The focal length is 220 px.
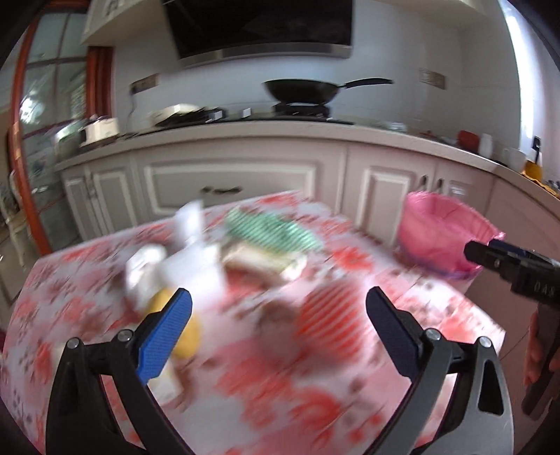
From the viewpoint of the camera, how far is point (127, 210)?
30.80 inches

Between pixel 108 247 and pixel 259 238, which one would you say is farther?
pixel 108 247

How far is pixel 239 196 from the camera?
669 mm

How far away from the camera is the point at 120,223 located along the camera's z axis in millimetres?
831

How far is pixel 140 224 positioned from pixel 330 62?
3.962 feet

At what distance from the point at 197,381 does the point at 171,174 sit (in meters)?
0.672

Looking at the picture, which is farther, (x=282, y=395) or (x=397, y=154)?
(x=397, y=154)

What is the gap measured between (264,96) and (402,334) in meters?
1.182

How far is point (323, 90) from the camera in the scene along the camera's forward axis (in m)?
0.639

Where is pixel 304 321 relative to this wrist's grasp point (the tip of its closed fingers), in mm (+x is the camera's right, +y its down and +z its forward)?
(25, 52, 62)

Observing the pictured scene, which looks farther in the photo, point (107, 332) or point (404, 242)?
point (404, 242)

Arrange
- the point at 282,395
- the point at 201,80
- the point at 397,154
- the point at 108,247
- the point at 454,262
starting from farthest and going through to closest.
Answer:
the point at 201,80
the point at 397,154
the point at 108,247
the point at 454,262
the point at 282,395

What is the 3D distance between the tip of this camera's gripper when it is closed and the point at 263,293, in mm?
158

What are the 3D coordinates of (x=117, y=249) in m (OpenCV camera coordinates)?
(-0.337, 0.039, 0.358)

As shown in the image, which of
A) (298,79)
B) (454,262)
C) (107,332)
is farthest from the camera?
(298,79)

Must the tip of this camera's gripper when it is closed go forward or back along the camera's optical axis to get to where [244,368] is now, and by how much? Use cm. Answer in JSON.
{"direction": "forward", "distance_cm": 5.6}

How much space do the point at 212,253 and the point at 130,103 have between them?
1542 millimetres

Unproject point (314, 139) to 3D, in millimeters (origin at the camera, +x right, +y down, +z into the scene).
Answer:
(96, -245, 541)

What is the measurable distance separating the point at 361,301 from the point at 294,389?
10.8 centimetres

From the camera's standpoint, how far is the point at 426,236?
1.040 feet

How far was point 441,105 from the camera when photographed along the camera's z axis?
31.42 inches

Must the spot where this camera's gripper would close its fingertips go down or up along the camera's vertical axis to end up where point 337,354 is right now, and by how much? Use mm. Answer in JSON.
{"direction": "down", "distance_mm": 76}

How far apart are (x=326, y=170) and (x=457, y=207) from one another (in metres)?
0.385

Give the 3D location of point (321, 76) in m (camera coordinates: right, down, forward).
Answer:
(0.219, -0.784, 0.881)

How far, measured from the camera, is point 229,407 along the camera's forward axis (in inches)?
5.76

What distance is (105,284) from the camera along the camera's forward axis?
0.268 meters

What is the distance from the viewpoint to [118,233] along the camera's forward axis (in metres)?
0.411
